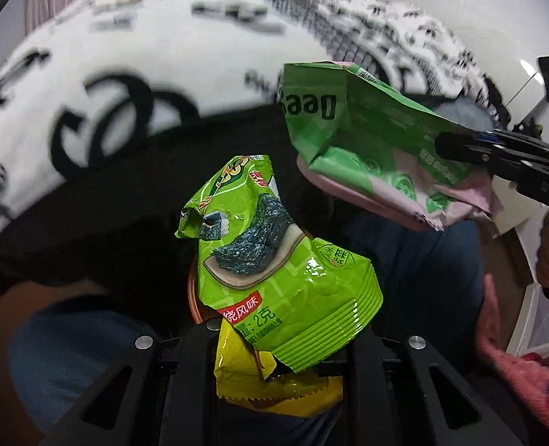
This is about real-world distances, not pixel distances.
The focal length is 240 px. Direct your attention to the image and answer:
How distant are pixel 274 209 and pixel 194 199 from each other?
0.179 feet

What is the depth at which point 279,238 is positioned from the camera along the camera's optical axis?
80 mm

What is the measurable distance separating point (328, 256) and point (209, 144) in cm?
12.8

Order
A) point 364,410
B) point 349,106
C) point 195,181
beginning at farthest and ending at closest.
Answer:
1. point 195,181
2. point 349,106
3. point 364,410

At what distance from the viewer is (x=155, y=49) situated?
0.133 m

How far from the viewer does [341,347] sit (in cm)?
6.8

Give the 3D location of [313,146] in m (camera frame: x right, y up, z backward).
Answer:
(0.022, 0.044, -0.130)

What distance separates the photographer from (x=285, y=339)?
0.216 feet

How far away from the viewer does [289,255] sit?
75mm

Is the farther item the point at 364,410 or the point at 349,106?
the point at 349,106

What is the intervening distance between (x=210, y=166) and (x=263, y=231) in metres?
0.104

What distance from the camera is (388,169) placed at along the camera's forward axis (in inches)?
5.65

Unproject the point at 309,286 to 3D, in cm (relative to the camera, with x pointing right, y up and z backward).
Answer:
(1.0, -1.9, -6.9)

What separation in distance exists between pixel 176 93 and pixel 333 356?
184mm

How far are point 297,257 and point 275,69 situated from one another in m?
0.183

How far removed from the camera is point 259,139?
18.3cm

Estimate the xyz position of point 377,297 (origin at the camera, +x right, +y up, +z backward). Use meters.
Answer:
(0.038, -0.028, -0.080)

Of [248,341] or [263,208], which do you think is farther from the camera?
[263,208]

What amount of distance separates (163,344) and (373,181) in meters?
0.137

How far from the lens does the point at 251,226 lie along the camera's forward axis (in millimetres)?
89

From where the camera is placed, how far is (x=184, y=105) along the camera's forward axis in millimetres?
148

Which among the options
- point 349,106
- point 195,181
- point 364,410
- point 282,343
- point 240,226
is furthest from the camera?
point 195,181
